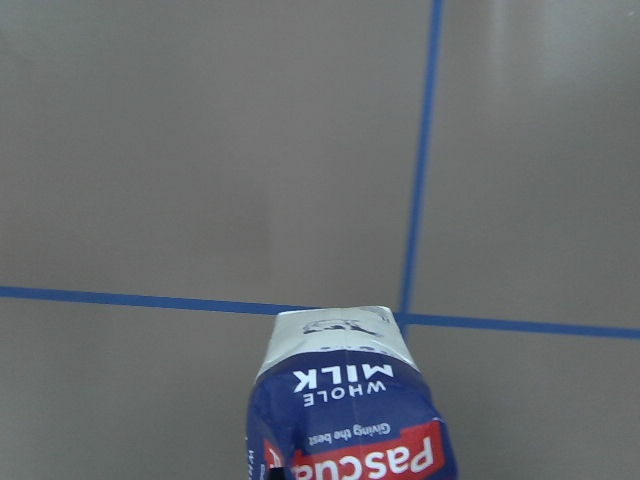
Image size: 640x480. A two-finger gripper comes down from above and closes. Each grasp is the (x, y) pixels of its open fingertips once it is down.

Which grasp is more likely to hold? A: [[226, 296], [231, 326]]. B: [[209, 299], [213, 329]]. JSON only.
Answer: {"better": "A", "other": "misses"}

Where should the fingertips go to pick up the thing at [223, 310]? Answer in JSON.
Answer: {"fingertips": [[234, 289], [235, 329]]}

